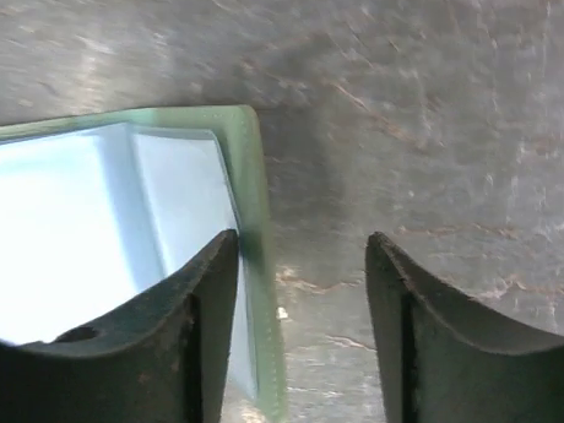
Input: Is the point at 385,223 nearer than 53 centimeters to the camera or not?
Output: Yes.
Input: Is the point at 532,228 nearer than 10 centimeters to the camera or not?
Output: No.
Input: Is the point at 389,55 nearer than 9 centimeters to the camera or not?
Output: No.
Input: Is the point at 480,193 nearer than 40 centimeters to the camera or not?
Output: Yes.
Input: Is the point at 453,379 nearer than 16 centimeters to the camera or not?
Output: Yes.
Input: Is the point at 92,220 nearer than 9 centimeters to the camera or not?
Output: No.
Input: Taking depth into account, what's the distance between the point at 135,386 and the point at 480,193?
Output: 18.5 centimeters.
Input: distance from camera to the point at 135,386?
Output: 6.3 centimeters.
